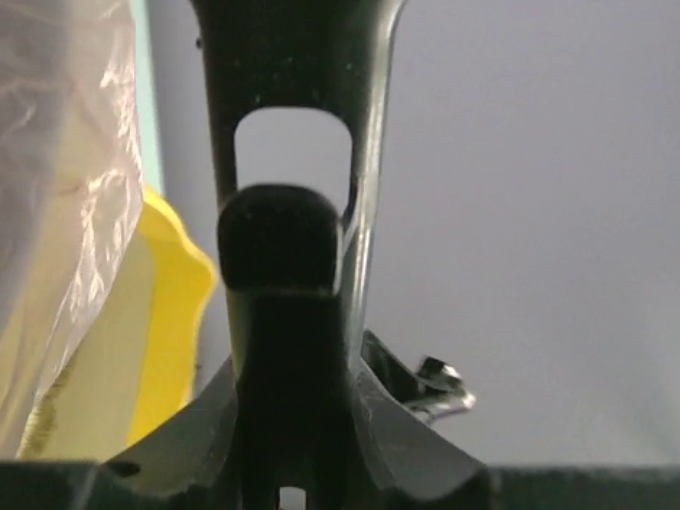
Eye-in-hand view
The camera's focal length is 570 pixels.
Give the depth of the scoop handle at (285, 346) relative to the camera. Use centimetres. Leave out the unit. 8.5
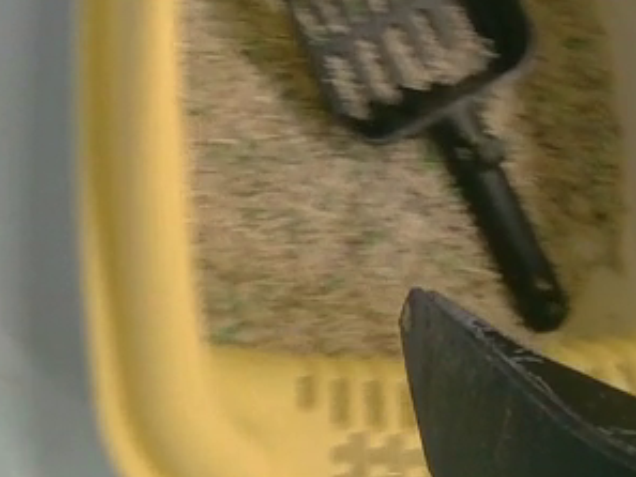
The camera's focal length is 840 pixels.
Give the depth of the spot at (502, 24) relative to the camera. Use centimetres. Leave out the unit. 40.5
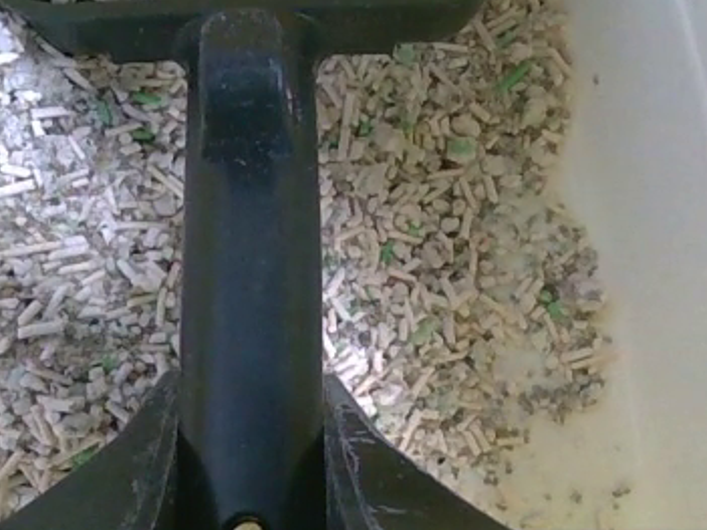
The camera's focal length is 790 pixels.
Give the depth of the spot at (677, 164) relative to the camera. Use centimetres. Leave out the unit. 16.1
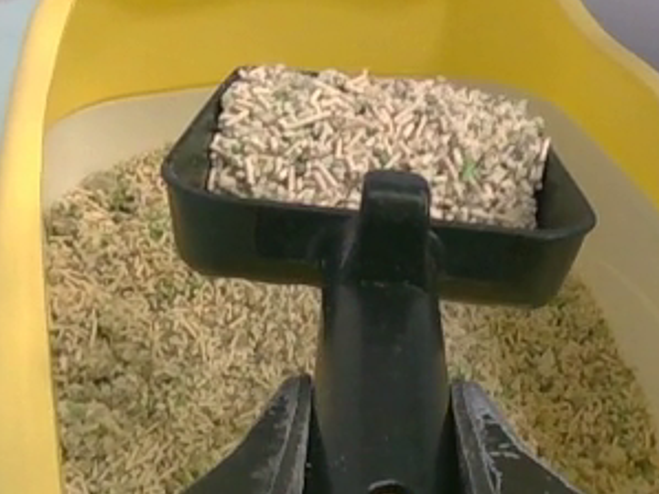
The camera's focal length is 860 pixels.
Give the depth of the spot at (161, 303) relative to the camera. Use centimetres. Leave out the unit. 38.2
